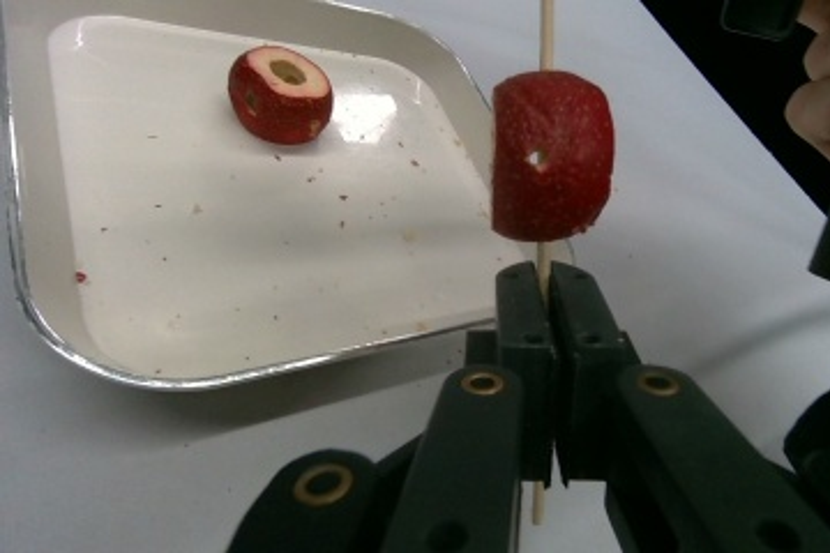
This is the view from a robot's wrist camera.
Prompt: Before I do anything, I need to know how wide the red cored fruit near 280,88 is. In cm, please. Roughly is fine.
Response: 3

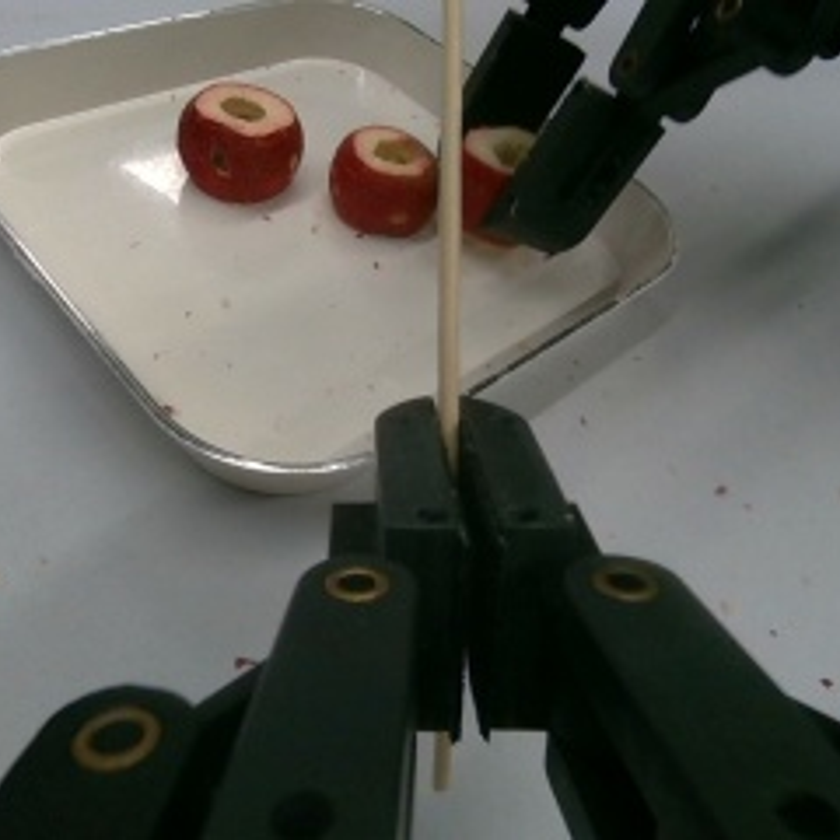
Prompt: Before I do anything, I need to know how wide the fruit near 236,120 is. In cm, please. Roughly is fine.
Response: 3

